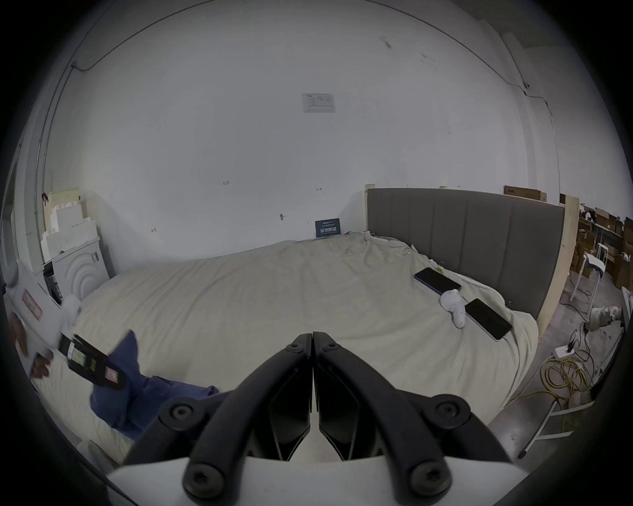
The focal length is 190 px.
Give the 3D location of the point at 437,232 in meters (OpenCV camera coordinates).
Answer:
(0.453, -0.080, 0.612)

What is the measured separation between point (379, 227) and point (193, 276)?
3.479 ft

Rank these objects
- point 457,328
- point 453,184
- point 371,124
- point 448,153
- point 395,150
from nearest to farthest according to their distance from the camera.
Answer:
point 457,328, point 371,124, point 395,150, point 448,153, point 453,184

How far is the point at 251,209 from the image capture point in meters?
1.160

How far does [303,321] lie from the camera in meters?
0.469

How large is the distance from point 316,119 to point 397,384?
4.599ft

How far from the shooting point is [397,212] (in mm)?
865

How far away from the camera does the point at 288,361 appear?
7.3 cm

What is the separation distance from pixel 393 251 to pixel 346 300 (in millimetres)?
414

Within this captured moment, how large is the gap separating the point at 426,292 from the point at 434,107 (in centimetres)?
179.2

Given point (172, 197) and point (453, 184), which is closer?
point (172, 197)

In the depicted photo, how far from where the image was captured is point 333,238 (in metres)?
1.179

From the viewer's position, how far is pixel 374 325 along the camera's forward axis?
42.3 cm

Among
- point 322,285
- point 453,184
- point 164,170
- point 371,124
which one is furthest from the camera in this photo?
point 453,184

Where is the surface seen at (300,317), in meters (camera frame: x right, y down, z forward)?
(-0.045, 0.172, 0.486)

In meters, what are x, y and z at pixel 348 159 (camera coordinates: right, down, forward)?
(0.222, -0.652, 1.191)

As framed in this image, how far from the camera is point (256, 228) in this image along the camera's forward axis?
3.946ft

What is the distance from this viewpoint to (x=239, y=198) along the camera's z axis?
1123mm

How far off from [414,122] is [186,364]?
1.968m

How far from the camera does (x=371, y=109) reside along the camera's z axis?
1099 mm

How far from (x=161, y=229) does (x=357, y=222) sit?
1452 millimetres

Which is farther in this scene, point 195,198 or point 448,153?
point 448,153

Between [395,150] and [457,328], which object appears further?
[395,150]
